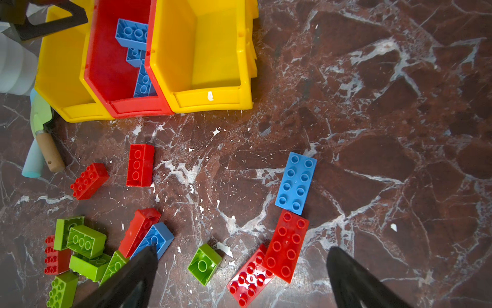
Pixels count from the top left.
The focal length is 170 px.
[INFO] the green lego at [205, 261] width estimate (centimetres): 3
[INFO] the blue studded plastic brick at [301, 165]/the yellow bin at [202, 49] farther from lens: yellow bin
